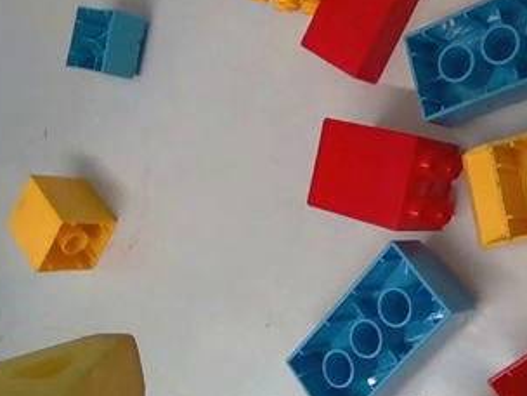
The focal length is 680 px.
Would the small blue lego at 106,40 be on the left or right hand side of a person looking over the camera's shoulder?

left

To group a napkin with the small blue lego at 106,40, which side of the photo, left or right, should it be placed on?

left

